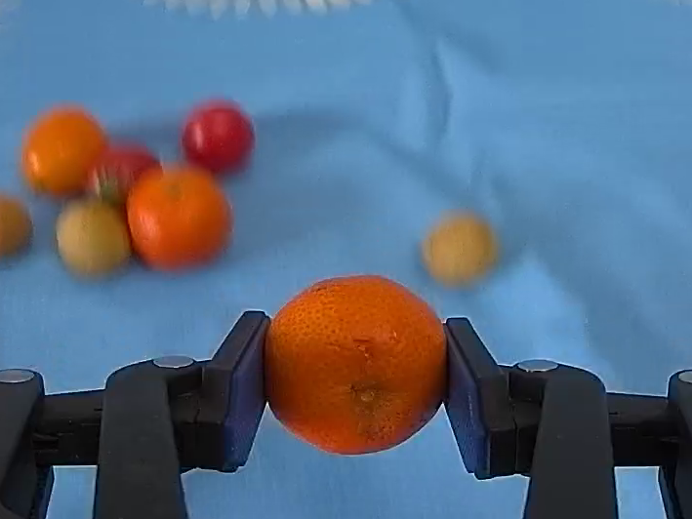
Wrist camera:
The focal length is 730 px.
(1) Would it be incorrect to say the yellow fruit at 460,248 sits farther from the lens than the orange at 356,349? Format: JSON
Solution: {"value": "no"}
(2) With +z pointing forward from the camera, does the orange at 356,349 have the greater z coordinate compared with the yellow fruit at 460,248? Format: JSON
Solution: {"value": "no"}
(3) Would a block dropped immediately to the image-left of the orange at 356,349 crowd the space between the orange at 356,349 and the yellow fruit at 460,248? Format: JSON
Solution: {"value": "no"}
